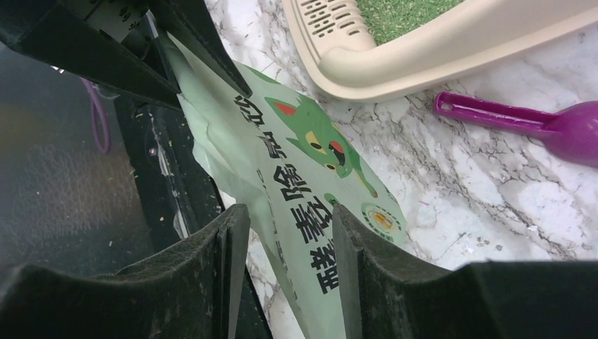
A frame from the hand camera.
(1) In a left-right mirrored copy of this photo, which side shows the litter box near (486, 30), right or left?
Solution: Left
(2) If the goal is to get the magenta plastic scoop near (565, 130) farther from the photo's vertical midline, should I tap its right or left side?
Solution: Left
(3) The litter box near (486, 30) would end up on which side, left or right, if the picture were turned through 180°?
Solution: Left
